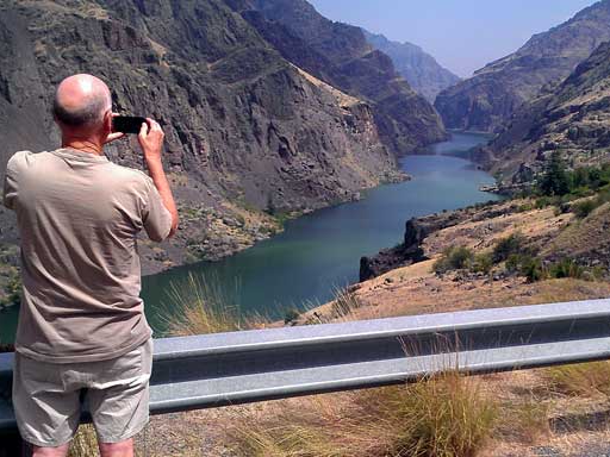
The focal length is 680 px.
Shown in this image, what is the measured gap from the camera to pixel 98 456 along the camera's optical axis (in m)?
3.14

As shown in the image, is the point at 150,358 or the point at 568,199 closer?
the point at 150,358

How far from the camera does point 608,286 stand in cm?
1533

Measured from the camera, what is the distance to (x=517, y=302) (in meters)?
11.9

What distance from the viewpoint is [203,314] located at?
16.6 ft

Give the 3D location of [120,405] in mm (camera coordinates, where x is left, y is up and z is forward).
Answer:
(694, -669, 2600)

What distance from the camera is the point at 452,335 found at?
3558 mm

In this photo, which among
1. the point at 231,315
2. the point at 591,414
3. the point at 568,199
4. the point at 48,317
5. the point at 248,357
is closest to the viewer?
the point at 48,317

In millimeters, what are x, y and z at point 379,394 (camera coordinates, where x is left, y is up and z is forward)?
(-399, -890, 3614)

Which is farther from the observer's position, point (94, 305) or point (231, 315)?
point (231, 315)

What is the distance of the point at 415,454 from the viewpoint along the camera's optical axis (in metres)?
3.22

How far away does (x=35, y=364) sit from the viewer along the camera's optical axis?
2498 mm

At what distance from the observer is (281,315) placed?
7.63 meters

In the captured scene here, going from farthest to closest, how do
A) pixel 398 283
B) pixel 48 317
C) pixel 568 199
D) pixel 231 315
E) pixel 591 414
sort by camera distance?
pixel 568 199, pixel 398 283, pixel 231 315, pixel 591 414, pixel 48 317

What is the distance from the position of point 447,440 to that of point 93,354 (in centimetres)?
171

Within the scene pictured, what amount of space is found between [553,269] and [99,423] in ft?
70.7

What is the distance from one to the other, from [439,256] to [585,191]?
60.1 ft

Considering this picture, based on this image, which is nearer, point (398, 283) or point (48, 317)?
point (48, 317)

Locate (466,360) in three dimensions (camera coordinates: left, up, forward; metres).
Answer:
(-0.85, -0.69, 3.54)

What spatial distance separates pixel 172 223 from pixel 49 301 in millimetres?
530

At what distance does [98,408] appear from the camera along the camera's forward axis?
2.58 meters

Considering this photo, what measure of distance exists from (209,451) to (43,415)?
116cm

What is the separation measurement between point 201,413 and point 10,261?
7249 cm
